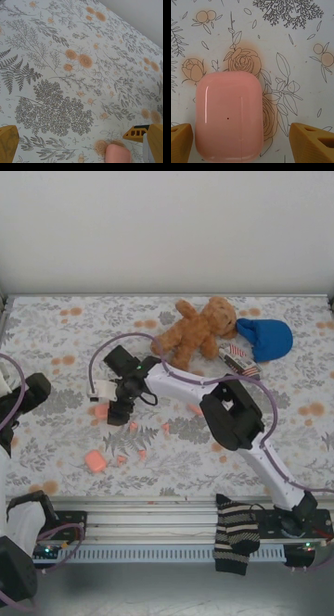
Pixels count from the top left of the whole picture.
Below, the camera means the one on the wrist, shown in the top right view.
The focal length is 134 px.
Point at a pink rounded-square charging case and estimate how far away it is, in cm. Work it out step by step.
Location: (229, 115)
Edges: (195, 117), (262, 117)
Span in the image = 262 - 195 = 67 px
Physical span: about 4.4 cm
Distance = focal length * physical span / span in the image = 134 * 4.4 / 67 = 8.8 cm
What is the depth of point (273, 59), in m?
0.106
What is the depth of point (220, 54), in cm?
10.6
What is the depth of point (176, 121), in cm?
10.0
